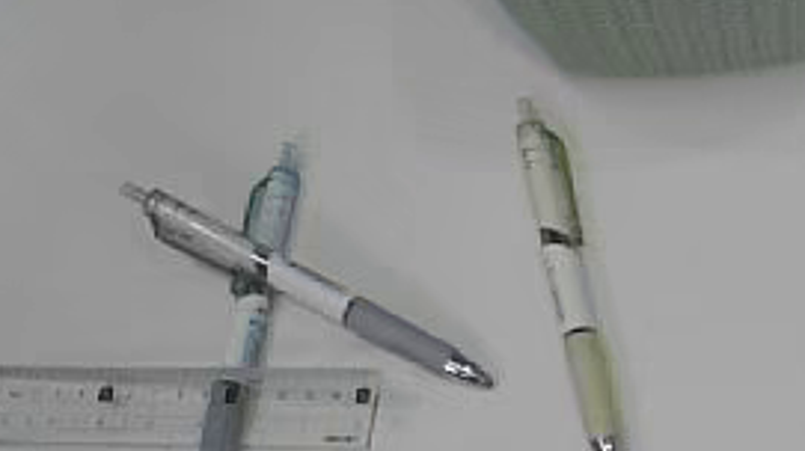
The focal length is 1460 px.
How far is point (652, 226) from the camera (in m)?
0.504
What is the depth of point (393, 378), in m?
0.504
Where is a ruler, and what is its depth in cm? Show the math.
Pixel: (147, 407)
Endpoints: (171, 445), (173, 368)
Apparent size = √((173 - 171)² + (445 - 368)²) = 77 px
Actual size ≈ 2.8 cm
Distance from the camera = focal length × actual size / apparent size = 1460 × 2.8 / 77 = 53.1 cm
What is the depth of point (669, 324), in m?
0.491
